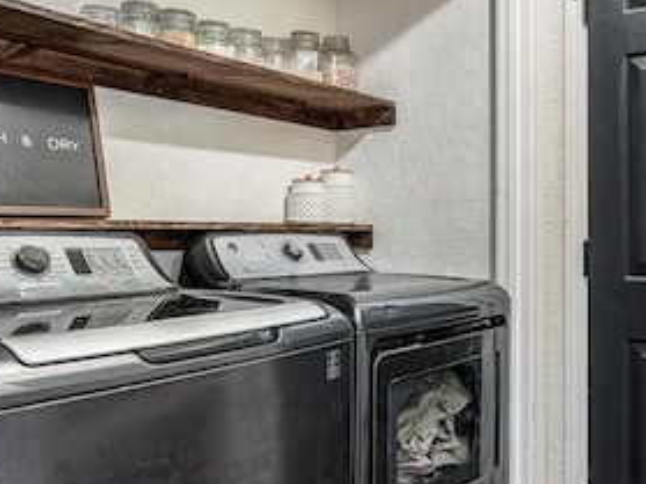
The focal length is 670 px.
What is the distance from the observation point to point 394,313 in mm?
1507

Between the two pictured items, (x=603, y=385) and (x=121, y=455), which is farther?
(x=603, y=385)

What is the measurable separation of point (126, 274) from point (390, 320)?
2.13ft

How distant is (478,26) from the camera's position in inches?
81.9

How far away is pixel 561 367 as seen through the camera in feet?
6.26

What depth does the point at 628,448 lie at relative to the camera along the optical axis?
178 cm

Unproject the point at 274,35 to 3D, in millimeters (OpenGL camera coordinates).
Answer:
(-148, 699, -2312)

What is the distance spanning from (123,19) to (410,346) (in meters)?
1.11

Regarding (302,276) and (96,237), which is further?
(302,276)

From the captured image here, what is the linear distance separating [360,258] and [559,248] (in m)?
0.75

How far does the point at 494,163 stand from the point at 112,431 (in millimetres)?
1333

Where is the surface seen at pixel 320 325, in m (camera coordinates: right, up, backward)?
(0.00, -0.17, -1.36)

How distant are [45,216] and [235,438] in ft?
2.74

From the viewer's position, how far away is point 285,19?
2361mm

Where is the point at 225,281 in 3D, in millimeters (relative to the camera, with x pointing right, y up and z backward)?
(-246, -105, -1877)

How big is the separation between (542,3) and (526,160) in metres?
0.48

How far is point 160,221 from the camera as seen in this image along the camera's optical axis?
6.49ft

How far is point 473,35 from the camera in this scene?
2.09 metres

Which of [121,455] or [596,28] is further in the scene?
[596,28]

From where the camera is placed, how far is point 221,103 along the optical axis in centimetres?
216

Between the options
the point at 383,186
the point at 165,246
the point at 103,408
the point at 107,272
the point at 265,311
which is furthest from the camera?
the point at 383,186

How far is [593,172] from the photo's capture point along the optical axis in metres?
1.82

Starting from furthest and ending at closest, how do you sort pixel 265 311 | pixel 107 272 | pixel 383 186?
pixel 383 186, pixel 107 272, pixel 265 311
